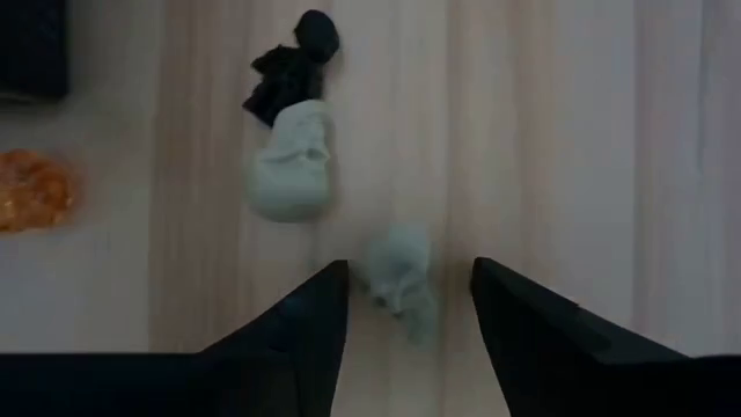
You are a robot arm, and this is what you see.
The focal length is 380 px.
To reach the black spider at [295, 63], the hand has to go left.
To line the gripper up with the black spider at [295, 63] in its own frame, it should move 3.2 cm left and 5.7 cm up.
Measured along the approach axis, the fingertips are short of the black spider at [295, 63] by 1.7 cm.
